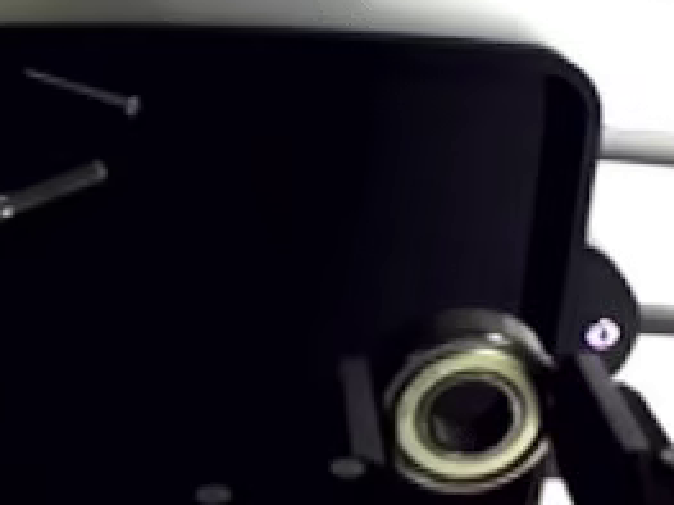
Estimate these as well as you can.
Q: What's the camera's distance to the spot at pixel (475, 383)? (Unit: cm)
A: 17.9 cm.
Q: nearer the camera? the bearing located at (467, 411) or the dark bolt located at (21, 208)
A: The bearing.
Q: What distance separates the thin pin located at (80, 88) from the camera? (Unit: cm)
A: 23.9 cm.
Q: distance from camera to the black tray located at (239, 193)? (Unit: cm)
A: 25.0 cm.
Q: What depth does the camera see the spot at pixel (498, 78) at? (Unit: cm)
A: 24.2 cm.
